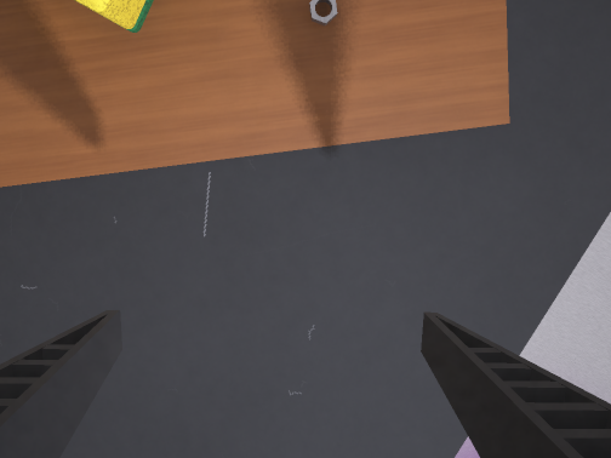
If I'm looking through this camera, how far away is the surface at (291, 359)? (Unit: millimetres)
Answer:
The depth is 208 mm.
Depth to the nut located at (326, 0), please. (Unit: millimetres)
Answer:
Looks like 172 mm.
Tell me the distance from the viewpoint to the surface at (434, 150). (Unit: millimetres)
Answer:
Looks like 189 mm.
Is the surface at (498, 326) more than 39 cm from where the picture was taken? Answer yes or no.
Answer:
no
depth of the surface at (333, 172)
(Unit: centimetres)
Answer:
Estimated at 19.0 cm.
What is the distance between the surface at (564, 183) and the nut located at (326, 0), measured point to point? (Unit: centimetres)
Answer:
Close to 12.0 cm.
